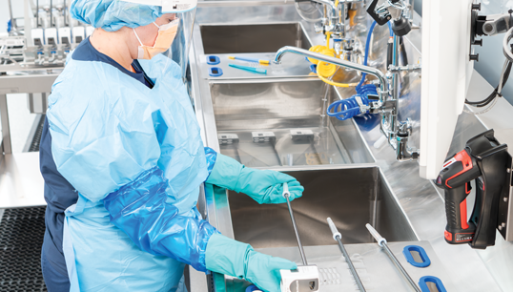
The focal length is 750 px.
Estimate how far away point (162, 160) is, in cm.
186.7
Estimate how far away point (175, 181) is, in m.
1.891
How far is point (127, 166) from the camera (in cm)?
174.4
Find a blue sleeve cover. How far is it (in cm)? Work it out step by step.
Position in the image: (159, 220)
Endpoints: (118, 190), (206, 269)
Size in pixels = √((206 - 118)² + (269 - 190)²) = 118 px
Actual size ≈ 28.0 cm
Depth = focal length × actual size / size in pixels = 750 × 28.0 / 118 = 178.0 cm
